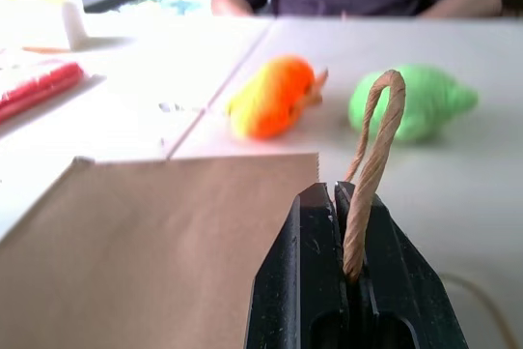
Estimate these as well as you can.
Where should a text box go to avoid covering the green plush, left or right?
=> Left.
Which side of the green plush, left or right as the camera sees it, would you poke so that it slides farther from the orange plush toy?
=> Left.
